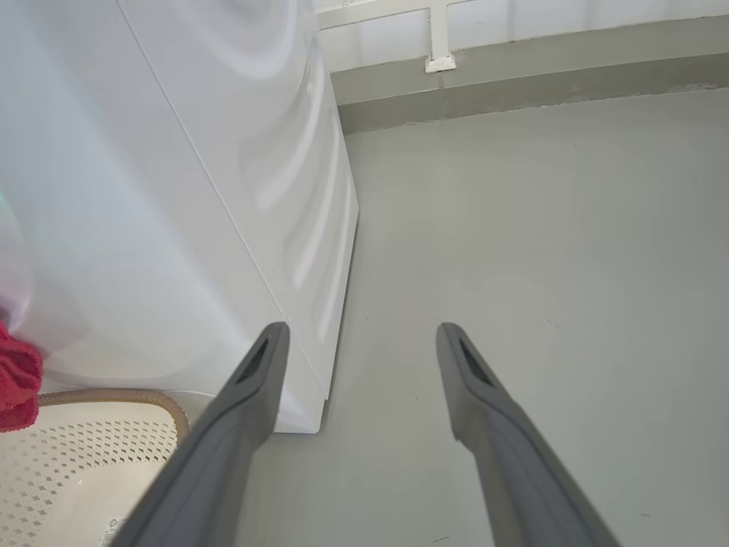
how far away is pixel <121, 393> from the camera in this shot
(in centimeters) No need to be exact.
35 cm
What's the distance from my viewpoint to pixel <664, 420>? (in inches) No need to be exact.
14 in
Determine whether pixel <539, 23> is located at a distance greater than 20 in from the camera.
yes
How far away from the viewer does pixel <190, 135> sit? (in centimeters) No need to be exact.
21 cm
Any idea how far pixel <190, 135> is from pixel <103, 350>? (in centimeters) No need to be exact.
21 cm
